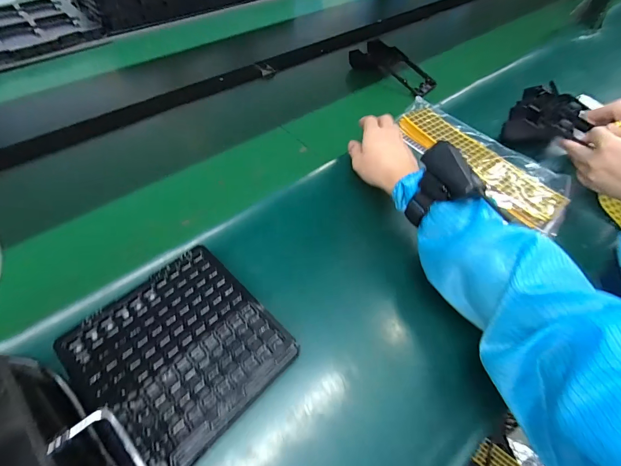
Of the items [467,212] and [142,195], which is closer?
[467,212]

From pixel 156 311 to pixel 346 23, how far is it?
1208 millimetres

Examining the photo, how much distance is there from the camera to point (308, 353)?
1.228 ft

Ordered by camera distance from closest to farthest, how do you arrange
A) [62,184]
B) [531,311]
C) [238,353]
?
1. [531,311]
2. [238,353]
3. [62,184]

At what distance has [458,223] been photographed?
1.065 feet

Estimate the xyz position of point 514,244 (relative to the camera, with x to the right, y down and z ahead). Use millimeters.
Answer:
(174, 10, 282)

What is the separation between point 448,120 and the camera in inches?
22.29

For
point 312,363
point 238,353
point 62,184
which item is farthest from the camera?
point 62,184

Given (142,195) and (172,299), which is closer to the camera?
(172,299)

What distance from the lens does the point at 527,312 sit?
0.860ft

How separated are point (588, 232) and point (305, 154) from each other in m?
0.433

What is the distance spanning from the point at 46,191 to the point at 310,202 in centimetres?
44.1

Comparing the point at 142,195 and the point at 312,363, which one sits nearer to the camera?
the point at 312,363

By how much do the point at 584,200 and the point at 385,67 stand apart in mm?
430

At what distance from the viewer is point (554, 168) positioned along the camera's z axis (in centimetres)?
51.3

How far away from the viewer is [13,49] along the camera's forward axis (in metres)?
0.686

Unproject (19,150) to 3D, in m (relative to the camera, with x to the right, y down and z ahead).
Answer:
(-0.436, -0.123, 0.494)

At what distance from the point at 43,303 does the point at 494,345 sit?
1.537 ft

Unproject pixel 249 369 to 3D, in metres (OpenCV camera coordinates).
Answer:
(-0.055, 0.124, 0.300)

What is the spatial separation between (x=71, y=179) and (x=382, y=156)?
1.732 ft

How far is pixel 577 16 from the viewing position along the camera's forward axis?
83.4 cm

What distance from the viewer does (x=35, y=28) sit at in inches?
29.65

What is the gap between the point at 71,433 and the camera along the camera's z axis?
0.226 metres
